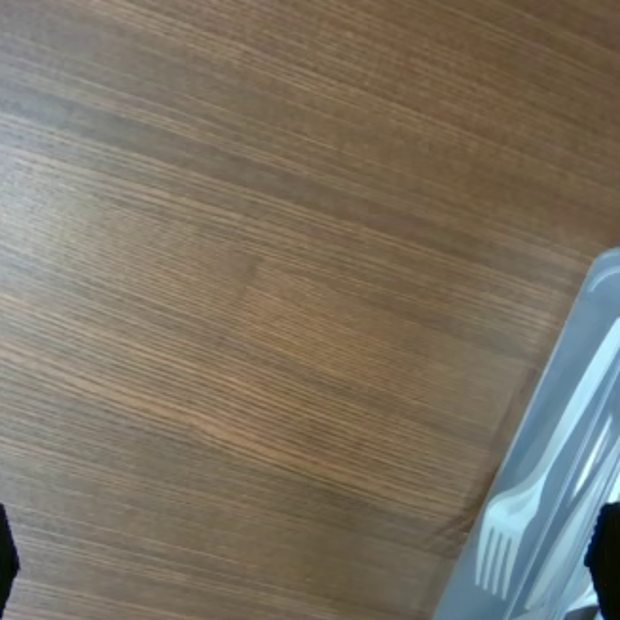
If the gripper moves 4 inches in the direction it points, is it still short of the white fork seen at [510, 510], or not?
Yes
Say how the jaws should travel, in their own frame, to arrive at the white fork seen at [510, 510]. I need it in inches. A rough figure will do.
Right 5 inches, down 7 inches and forward 8 inches
